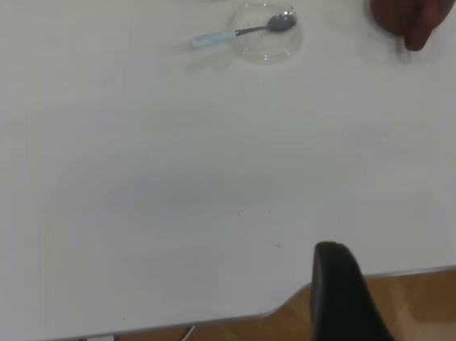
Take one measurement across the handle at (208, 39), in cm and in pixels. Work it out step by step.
True size ≈ 5.3 cm
Endpoints: (192, 44), (236, 33)
Apparent size = √((236 - 192)² + (44 - 33)²) = 45 px
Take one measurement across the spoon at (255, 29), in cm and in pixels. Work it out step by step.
True size ≈ 12.4 cm
Endpoints: (193, 47), (294, 18)
Apparent size = √((294 - 193)² + (47 - 18)²) = 105 px
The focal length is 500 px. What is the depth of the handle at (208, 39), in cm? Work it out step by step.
Distance = focal length × true size / apparent size = 500 × 5.3 / 45 = 58.9 cm
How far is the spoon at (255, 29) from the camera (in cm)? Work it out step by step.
Distance = focal length × true size / apparent size = 500 × 12.4 / 105 = 59.0 cm
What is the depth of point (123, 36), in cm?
56.6
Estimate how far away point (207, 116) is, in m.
0.527
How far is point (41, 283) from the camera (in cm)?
44.7
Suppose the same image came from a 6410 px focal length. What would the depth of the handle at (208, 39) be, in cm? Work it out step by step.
Distance = focal length × true size / apparent size = 6410 × 5.3 / 45 = 755.0 cm
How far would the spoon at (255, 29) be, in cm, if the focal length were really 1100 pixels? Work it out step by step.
Distance = focal length × true size / apparent size = 1100 × 12.4 / 105 = 129.9 cm
